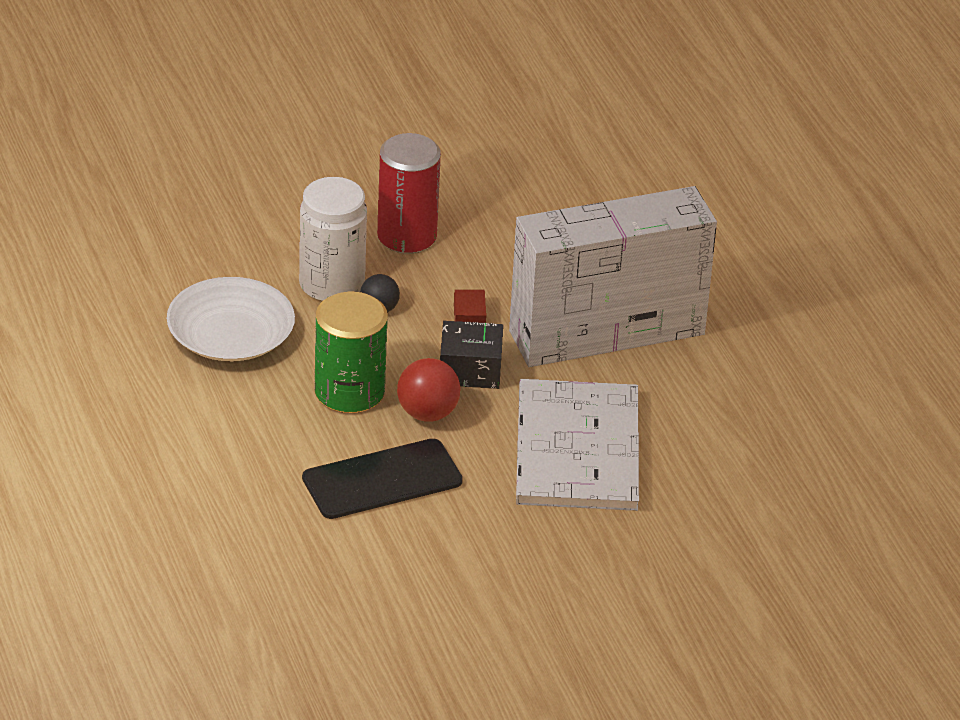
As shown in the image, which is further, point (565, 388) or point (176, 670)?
point (565, 388)

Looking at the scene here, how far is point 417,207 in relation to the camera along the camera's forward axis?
157.82 inches

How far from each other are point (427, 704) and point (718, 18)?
1207 millimetres

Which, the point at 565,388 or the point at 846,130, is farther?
the point at 846,130

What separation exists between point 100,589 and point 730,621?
0.622 m

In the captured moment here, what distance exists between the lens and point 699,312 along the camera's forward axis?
394.5 centimetres

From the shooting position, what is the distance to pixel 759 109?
4.286m

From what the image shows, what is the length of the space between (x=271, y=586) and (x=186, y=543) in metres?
0.105

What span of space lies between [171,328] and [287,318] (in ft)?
0.411

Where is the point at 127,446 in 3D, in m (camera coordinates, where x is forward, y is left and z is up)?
(3.792, 0.363, -0.089)

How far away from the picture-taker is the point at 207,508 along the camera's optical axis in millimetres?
3726

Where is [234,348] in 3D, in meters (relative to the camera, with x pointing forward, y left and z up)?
(3.912, 0.261, 0.012)

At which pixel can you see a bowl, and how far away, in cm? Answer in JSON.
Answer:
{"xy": [230, 318], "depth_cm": 395.0}

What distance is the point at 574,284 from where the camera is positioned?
3.860 m

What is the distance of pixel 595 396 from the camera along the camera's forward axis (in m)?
3.864

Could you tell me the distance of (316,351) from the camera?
3.822m

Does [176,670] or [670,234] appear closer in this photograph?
[176,670]

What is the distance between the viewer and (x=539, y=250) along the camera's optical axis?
3.817 meters
